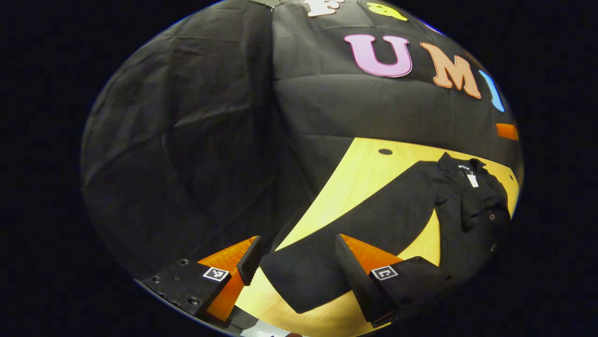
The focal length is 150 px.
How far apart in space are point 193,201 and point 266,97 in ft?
1.862

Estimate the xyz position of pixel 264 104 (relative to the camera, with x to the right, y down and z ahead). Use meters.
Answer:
(-0.154, -0.336, 0.590)

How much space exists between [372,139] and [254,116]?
514 millimetres

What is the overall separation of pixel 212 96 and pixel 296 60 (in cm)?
49.3

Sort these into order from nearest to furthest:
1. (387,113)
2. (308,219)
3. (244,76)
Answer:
(308,219)
(244,76)
(387,113)

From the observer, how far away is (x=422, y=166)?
1.028 feet

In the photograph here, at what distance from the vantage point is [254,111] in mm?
539

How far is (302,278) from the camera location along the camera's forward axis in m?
0.142

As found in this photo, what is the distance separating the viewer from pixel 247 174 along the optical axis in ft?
1.790

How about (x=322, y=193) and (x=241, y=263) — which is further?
(x=322, y=193)

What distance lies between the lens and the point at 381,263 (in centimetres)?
7.3

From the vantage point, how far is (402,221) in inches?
7.61

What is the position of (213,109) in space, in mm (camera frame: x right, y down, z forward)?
(-270, -217, 375)

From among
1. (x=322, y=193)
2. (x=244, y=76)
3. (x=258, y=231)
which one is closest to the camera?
(x=322, y=193)

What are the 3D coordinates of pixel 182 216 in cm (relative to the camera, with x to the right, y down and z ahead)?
(-33.9, 15.4, 31.2)

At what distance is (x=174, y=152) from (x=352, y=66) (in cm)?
76.2

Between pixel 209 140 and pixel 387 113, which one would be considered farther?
pixel 387 113

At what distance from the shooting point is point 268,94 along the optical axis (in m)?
0.610

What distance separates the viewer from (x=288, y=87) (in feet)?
2.144

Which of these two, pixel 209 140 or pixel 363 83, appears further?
pixel 363 83

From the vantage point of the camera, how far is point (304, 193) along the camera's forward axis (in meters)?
0.898

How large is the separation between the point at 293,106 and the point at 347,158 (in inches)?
17.87

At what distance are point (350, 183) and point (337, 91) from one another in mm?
502
